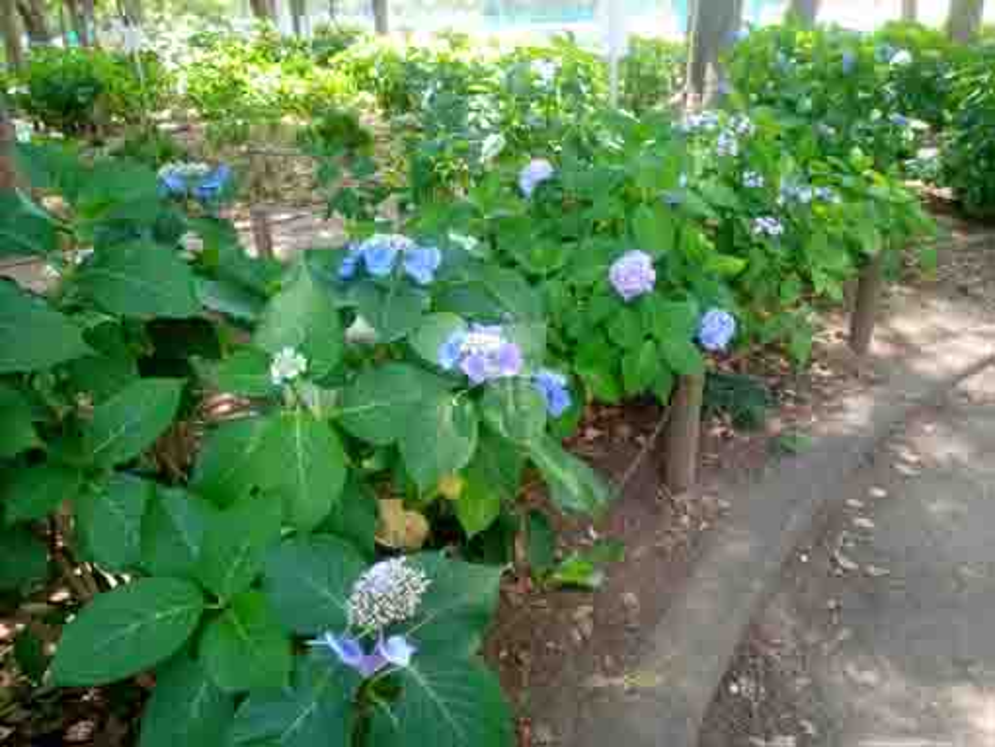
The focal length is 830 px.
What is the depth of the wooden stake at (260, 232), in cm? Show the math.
Edge pixels: (258, 206), (264, 257)
True size ≈ 18.2 cm
Size in pixels = √((264 − 258)² + (257 − 206)²) = 51 px
Distance from the camera = focal length × true size ÷ size in pixels = 830 × 18.2 ÷ 51 = 296.2 cm
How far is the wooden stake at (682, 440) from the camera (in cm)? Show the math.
Edge pixels: (687, 374), (679, 492)
True size ≈ 36.6 cm
Size in pixels = √((687 − 679)² + (492 − 374)²) = 118 px
Distance from the camera = focal length × true size ÷ size in pixels = 830 × 36.6 ÷ 118 = 257.4 cm
